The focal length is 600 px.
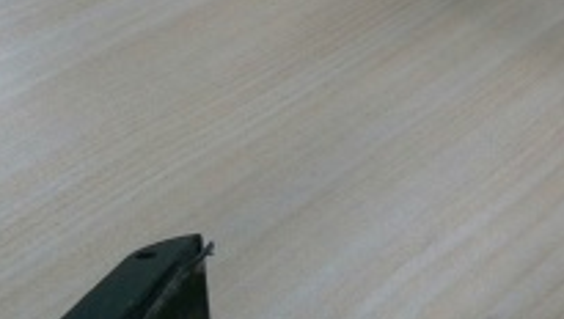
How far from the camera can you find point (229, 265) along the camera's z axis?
5.50 inches

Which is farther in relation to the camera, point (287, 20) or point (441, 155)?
point (287, 20)

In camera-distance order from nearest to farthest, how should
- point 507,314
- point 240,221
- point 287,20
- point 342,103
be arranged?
1. point 507,314
2. point 240,221
3. point 342,103
4. point 287,20

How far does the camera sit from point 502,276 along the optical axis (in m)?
0.13

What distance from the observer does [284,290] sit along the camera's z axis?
0.440 feet

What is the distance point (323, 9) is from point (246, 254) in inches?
3.57

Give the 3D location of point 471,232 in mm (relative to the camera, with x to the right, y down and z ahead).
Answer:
(46, 17, 139)

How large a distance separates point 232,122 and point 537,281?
9.0 cm

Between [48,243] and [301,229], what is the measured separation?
0.192ft

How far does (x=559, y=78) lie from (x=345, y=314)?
3.88 inches

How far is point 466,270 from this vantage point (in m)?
0.13

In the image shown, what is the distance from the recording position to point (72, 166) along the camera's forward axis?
0.531 feet

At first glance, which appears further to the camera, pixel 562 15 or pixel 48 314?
pixel 562 15

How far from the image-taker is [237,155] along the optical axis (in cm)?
16.0

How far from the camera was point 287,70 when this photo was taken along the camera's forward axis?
0.587ft

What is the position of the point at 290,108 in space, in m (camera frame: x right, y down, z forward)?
(0.003, -0.014, 0.169)

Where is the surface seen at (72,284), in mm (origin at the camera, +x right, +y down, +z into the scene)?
(-46, 28, 140)

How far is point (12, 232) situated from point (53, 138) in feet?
0.10

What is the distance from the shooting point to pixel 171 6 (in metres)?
0.20

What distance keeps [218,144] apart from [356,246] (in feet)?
0.16

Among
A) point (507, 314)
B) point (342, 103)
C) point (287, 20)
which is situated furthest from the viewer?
point (287, 20)

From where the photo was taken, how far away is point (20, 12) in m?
0.20
